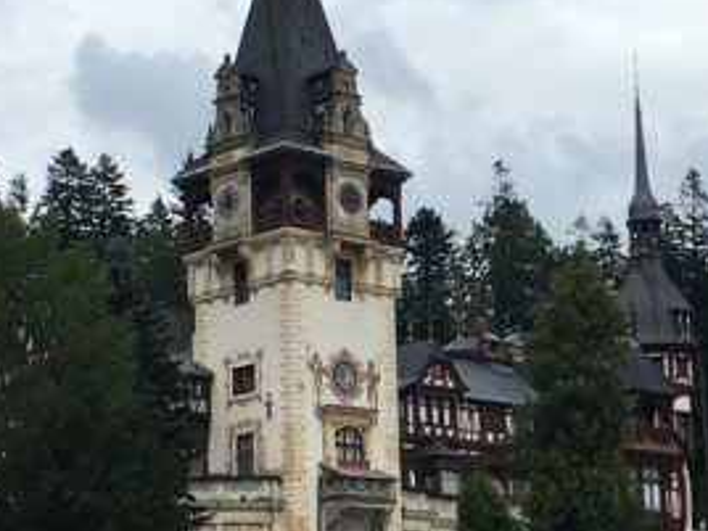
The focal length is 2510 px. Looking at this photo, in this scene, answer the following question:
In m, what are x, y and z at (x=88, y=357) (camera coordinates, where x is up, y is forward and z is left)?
(-2.65, 72.57, 7.58)

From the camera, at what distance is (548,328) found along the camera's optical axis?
7502 centimetres

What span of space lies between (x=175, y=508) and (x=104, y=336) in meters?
10.6

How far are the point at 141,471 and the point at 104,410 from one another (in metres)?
2.30

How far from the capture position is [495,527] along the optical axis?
7480 cm

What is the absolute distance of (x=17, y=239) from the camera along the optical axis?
241 feet

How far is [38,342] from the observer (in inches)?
2874

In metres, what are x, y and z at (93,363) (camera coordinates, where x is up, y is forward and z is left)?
(-2.81, 72.69, 7.45)

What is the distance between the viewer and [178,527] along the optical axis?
63699 millimetres

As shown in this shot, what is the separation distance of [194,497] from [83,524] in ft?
42.4

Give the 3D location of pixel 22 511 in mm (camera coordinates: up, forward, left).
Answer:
(-6028, 62223, 8108)

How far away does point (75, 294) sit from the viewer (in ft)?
241

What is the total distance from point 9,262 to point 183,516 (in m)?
12.5

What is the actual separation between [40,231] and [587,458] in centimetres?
1733

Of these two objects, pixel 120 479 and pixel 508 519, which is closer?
pixel 120 479

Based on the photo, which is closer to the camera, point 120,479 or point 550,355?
point 120,479

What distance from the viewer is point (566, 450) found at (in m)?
73.0

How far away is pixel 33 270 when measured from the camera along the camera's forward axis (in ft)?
242

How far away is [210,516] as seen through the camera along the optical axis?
2943 inches

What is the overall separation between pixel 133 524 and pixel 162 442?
13.4 metres
